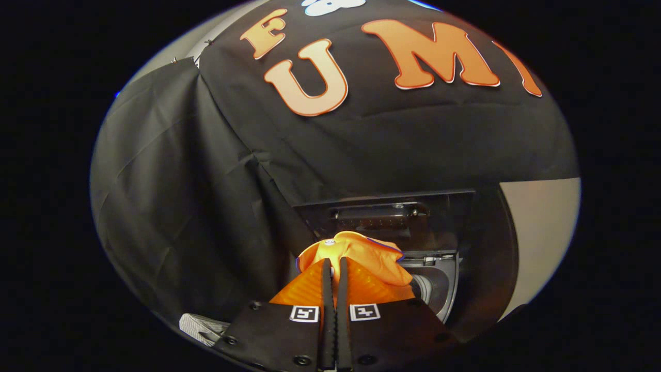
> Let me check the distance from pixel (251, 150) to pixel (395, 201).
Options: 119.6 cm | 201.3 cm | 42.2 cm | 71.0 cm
71.0 cm
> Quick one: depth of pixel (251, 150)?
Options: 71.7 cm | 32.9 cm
71.7 cm
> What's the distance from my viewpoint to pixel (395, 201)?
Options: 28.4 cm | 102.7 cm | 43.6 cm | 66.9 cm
28.4 cm
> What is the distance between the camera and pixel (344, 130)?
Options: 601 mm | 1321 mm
601 mm
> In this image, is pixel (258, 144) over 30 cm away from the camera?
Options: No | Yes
Yes
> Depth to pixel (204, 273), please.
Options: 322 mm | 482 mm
482 mm
